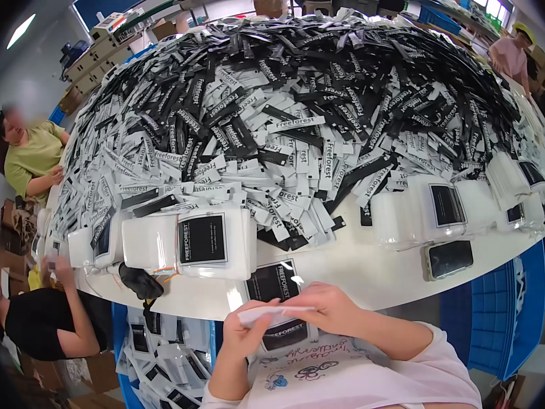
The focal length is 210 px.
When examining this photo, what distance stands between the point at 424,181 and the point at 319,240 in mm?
238

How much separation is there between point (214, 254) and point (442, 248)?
470 mm

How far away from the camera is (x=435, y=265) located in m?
0.33

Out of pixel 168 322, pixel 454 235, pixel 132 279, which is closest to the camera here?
pixel 454 235

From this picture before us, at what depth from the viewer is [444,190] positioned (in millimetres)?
317

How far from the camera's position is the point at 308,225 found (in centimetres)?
39.5

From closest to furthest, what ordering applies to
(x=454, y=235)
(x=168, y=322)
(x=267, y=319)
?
(x=267, y=319), (x=454, y=235), (x=168, y=322)

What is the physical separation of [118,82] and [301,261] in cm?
89.1

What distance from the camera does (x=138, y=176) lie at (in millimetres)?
425

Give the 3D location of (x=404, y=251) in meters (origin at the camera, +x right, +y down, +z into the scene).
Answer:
(0.273, 0.098, 0.365)

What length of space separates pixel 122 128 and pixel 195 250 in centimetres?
41.1

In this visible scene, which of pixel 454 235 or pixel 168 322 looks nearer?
pixel 454 235

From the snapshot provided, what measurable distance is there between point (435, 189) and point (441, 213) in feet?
0.16

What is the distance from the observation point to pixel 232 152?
0.40 m

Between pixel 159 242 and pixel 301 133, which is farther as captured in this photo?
pixel 301 133

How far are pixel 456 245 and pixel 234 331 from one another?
487 millimetres

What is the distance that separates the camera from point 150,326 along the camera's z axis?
487 mm

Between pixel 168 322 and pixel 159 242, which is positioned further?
pixel 168 322

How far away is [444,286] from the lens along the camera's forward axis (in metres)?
0.31

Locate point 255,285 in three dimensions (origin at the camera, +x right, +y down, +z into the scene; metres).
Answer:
(-0.034, 0.161, 0.392)

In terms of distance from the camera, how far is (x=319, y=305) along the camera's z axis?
0.24 meters

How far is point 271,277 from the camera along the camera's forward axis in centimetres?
43.2

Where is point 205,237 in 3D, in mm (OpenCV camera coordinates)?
(-112, 55, 339)
